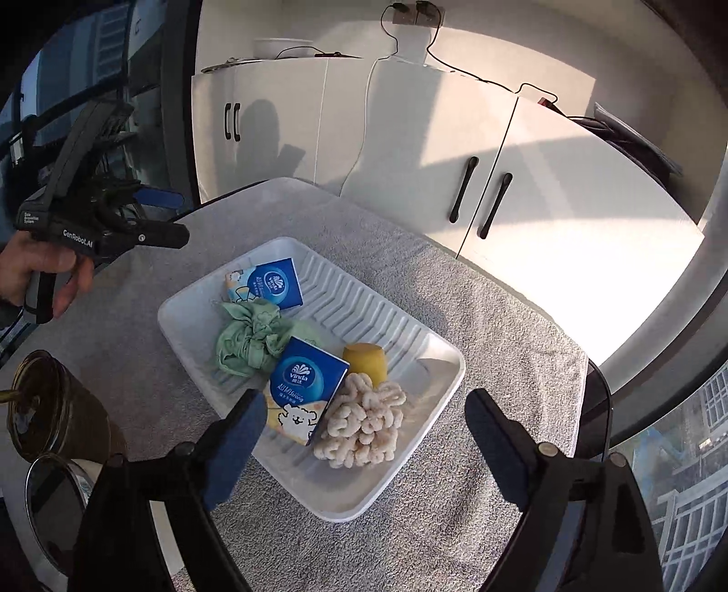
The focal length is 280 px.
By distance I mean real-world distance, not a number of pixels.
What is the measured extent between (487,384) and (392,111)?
475mm

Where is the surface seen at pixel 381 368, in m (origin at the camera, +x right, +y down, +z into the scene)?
(0.014, 0.045, 0.237)

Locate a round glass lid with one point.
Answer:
(50, 501)

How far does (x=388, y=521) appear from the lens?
0.180m

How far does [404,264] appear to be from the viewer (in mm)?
396

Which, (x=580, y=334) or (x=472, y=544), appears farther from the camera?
(x=580, y=334)

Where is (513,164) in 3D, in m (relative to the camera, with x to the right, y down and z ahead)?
(0.234, -0.240, 0.349)

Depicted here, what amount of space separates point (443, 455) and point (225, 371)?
8.29 inches

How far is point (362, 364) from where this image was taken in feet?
0.763

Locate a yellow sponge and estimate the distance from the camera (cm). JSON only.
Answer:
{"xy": [366, 362], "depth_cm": 23.3}

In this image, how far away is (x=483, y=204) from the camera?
420 millimetres

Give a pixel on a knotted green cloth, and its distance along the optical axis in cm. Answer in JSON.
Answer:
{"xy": [250, 342], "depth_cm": 23.0}

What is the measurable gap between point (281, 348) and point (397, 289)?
7.15 inches

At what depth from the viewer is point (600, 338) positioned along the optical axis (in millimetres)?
388

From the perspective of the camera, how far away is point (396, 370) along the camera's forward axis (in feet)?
0.908

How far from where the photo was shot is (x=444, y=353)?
27.1cm

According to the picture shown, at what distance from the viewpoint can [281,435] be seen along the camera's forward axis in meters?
0.215

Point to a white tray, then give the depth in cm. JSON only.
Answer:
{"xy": [341, 491], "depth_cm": 18.1}

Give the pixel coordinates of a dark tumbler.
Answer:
(55, 410)

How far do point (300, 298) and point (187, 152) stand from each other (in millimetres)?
1178

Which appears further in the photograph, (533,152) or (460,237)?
(460,237)

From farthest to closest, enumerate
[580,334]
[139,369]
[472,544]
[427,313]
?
[580,334] → [427,313] → [139,369] → [472,544]
